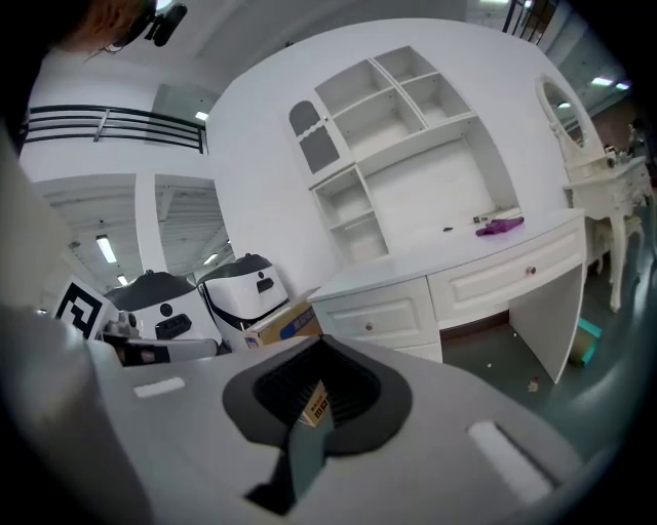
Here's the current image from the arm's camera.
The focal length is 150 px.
Operator: Say the depth of the spot at (363,219).
1: 42.7 centimetres 2: 92.0 centimetres 3: 19.8 centimetres 4: 9.2 centimetres
Robot: 2: 92.0 centimetres
Operator: how far between the drawer fronts seen at (380,318) and the spot at (385,283)
1: 18.9 centimetres 2: 30.8 centimetres 3: 50.3 centimetres 4: 11.5 centimetres
Robot: 4: 11.5 centimetres
Operator: Answer this for the image: the spot at (254,198) closer to the camera than the drawer fronts seen at (380,318)?
1: Yes 2: No
Robot: 2: No
Operator: Tell me the distance from the viewpoint to the spot at (209,137).
1: 292.4 centimetres 2: 163.3 centimetres 3: 91.2 centimetres 4: 523.5 centimetres
Robot: 2: 163.3 centimetres
